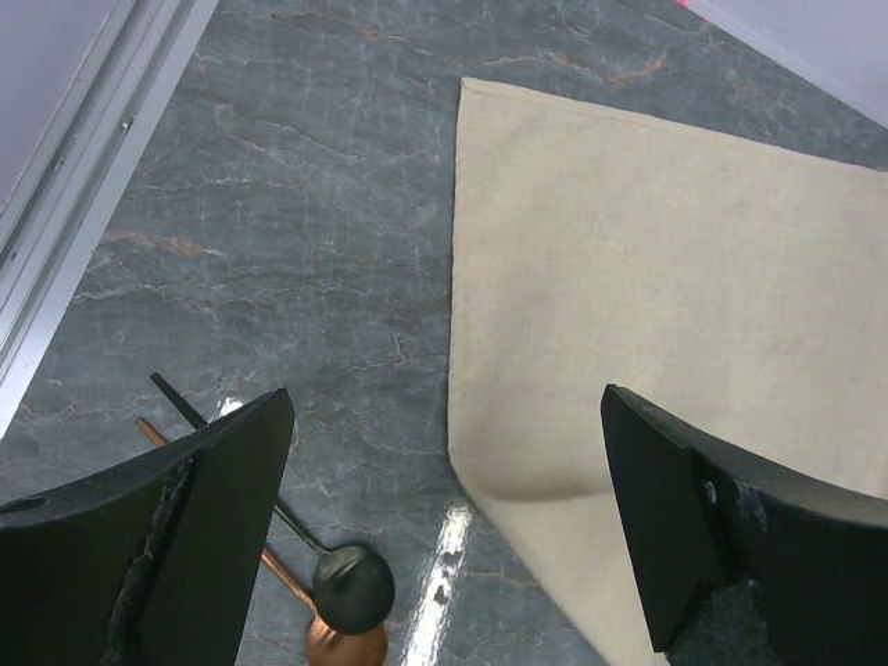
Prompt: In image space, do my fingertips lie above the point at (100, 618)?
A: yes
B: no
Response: A: yes

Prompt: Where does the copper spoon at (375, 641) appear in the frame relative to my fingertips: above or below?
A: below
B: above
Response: A: below

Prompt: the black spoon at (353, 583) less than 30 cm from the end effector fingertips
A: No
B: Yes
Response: B: Yes

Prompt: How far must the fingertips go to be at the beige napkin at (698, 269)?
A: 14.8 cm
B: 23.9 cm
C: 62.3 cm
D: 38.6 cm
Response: D: 38.6 cm

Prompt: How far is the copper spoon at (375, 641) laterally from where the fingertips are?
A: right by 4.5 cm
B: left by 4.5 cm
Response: B: left by 4.5 cm

